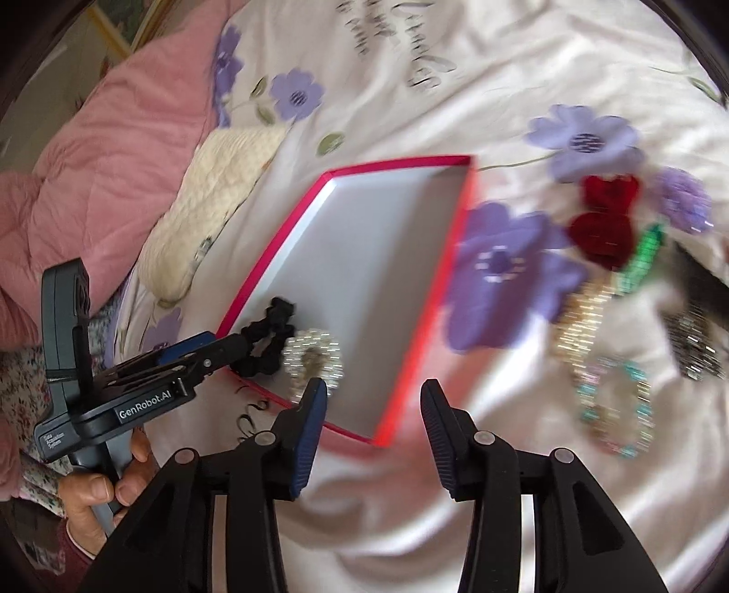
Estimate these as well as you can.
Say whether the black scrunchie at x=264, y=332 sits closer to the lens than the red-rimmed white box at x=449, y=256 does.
no
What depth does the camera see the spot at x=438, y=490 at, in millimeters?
about 131 millimeters
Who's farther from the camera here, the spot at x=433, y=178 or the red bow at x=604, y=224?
the spot at x=433, y=178
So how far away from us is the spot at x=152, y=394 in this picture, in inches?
about 4.3 inches
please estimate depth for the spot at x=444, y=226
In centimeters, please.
about 25.2 centimeters
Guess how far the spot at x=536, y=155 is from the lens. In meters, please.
about 0.250 meters
